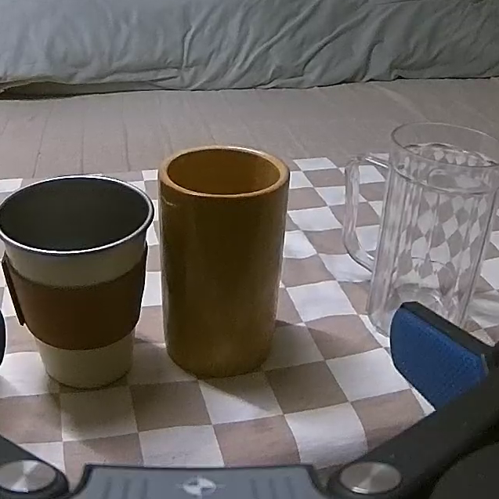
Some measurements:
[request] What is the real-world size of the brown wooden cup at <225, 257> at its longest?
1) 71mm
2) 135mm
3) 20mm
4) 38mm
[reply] 2
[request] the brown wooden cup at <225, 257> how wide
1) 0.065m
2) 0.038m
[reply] 1
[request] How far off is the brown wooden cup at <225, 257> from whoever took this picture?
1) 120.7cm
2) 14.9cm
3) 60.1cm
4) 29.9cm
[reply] 4
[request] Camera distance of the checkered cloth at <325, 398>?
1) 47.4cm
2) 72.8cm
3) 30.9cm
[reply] 3
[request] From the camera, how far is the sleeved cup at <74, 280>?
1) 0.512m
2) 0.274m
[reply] 2
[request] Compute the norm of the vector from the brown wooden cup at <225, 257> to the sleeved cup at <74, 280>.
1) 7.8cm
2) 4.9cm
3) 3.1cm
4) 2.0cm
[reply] 1
